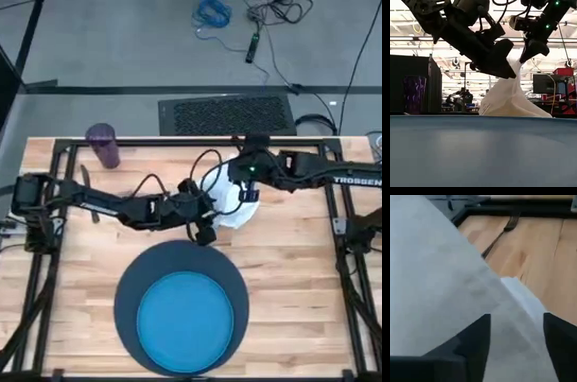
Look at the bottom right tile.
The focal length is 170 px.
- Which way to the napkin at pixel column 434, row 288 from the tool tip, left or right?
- Left.
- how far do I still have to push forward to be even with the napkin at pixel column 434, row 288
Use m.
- About 0.017 meters.
